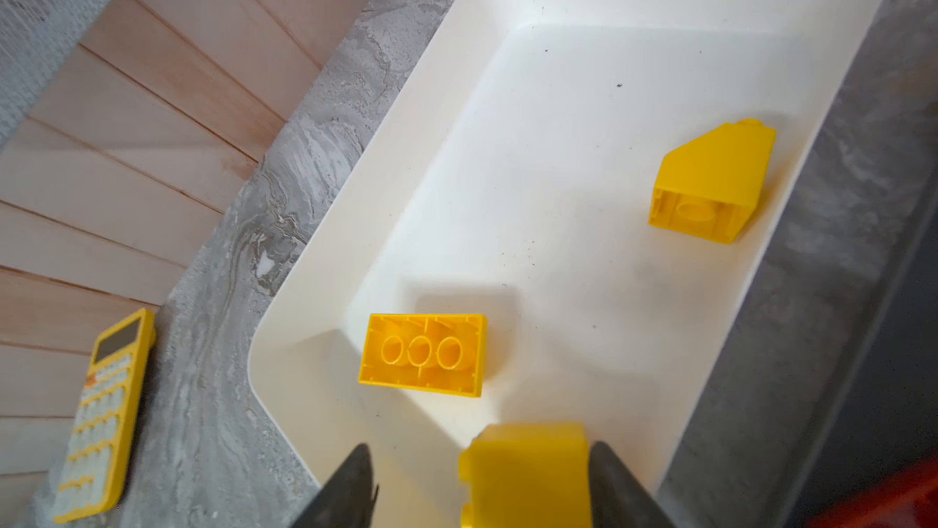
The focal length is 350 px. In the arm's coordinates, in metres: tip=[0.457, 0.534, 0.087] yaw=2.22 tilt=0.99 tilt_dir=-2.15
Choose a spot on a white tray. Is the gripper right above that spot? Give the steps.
White tray: pixel (588, 59)
Going straight down, the gripper lands at: (498, 458)
Gap right in the image: about 0.046 m
Gap up in the image: about 0.188 m
Image right, in the arm's axes = (cos(yaw), sin(yaw)) = (cos(2.22), sin(2.22)) = (-0.605, 0.797)
Image up, in the arm's axes = (-sin(yaw), cos(yaw)) = (-0.797, -0.605)
Move = gap right * image right + gap up * image up = 0.046 * (-0.605, 0.797) + 0.188 * (-0.797, -0.605) = (-0.178, -0.077) m
Goal = tip + move = (0.457, 0.534) + (-0.178, -0.077) = (0.279, 0.457) m
Distance to move = sqrt((-0.178)^2 + (-0.077)^2) = 0.194 m
Lined up (within 0.02 m)? 0.194 >= 0.02, so no
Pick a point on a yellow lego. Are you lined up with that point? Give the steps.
Yellow lego: pixel (707, 187)
Going straight down, the gripper lands at: (498, 458)
Gap right in the image: about 0.076 m
Gap up in the image: about 0.077 m
Image right, in the arm's axes = (cos(yaw), sin(yaw)) = (cos(2.22), sin(2.22)) = (-0.605, 0.797)
Image up, in the arm's axes = (-sin(yaw), cos(yaw)) = (-0.797, -0.605)
Move = gap right * image right + gap up * image up = 0.076 * (-0.605, 0.797) + 0.077 * (-0.797, -0.605) = (-0.107, 0.014) m
Goal = tip + move = (0.457, 0.534) + (-0.107, 0.014) = (0.350, 0.548) m
Distance to move = sqrt((-0.107)^2 + 0.014^2) = 0.108 m
Lined up (within 0.02 m)? 0.108 >= 0.02, so no
